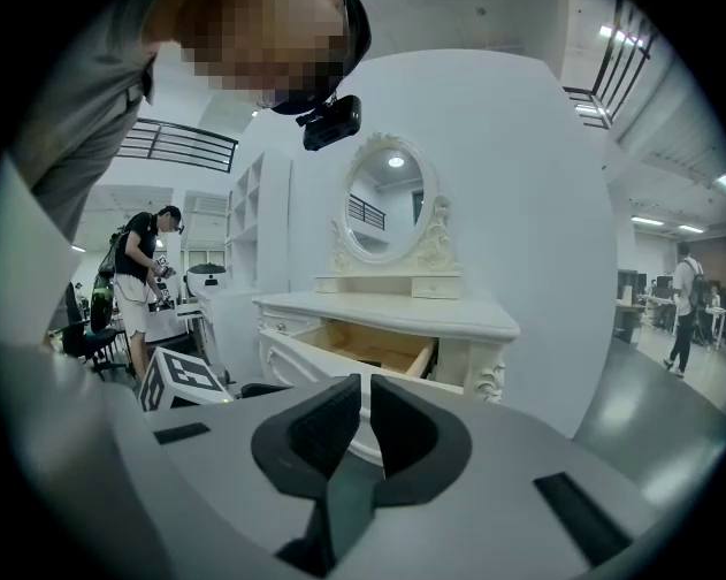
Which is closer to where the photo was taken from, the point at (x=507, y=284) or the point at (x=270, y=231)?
The point at (x=507, y=284).
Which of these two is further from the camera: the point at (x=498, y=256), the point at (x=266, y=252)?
The point at (x=266, y=252).
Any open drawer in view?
Yep.
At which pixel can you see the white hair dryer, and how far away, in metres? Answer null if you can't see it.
null
